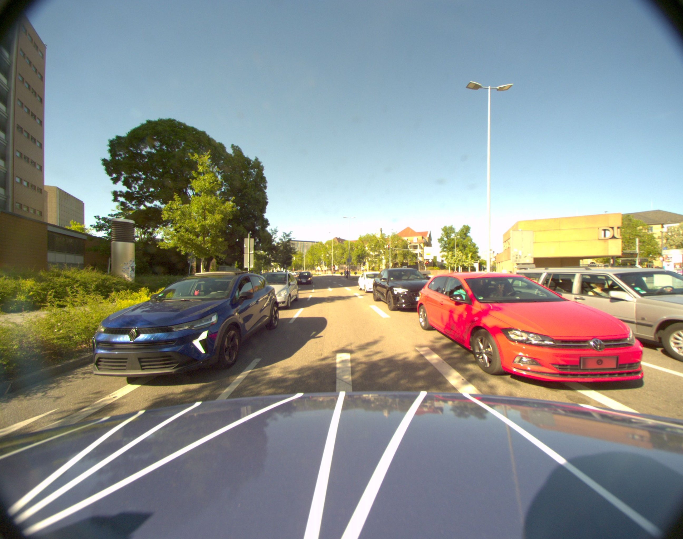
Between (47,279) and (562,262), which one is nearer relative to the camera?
(47,279)

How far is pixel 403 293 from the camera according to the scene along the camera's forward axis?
8.40 meters

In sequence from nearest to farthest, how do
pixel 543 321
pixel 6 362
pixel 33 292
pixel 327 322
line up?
pixel 543 321, pixel 6 362, pixel 327 322, pixel 33 292

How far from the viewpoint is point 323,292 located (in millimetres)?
18821

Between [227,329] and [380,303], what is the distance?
9.08 m

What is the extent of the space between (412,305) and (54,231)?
87.9 ft

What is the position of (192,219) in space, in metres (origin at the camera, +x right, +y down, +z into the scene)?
(-6.13, -2.16, 9.77)

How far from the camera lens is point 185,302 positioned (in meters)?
5.17

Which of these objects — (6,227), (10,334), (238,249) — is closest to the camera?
(10,334)

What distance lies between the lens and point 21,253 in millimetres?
15343

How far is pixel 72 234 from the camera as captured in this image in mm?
20631

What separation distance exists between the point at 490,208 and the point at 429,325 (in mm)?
11674

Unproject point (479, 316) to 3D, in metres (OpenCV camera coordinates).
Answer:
(2.07, 0.67, 3.64)

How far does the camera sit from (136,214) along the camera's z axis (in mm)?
29057

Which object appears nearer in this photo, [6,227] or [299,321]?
[299,321]

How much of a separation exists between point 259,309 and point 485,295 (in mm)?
5221

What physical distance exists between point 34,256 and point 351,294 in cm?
2187

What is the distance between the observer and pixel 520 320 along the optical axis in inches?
132

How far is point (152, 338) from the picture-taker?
311 cm

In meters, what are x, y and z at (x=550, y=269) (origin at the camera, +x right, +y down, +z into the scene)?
(27.38, -0.35, 31.63)

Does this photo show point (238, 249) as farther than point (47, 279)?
Yes

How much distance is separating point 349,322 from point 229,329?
4.44 meters

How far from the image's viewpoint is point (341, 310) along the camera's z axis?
10257 mm
